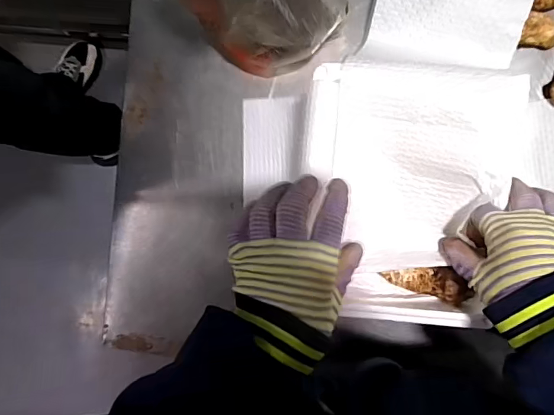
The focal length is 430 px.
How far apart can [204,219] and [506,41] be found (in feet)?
1.30

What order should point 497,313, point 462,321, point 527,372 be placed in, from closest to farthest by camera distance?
point 527,372, point 497,313, point 462,321

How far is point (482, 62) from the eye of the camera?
43.5 cm

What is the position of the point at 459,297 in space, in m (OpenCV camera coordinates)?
(0.164, 0.081, 0.368)

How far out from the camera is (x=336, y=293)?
0.34 m

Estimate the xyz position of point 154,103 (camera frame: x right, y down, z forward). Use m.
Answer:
(-0.146, -0.128, 0.536)

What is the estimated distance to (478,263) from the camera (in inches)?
13.12

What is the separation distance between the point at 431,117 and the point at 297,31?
15.7 centimetres

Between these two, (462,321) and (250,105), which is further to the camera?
(250,105)

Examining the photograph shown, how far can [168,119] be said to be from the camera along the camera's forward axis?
53.5 cm

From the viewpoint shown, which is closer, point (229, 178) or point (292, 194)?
point (292, 194)

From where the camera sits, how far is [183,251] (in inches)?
21.52

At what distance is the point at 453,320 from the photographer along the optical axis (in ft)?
1.21

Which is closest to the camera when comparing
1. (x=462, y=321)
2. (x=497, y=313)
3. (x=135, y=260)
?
(x=497, y=313)

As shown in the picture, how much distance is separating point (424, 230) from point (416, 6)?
24.1 centimetres

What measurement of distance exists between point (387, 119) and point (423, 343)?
28.5cm

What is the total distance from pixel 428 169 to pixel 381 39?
0.18m

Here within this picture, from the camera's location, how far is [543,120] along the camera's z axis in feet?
1.47

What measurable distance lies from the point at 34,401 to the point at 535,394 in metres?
2.03

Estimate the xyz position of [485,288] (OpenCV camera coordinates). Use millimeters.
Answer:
(163, 64, 318)

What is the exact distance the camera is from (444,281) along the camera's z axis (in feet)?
1.23

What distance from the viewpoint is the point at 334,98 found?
0.37 metres

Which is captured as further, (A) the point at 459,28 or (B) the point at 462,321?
(A) the point at 459,28
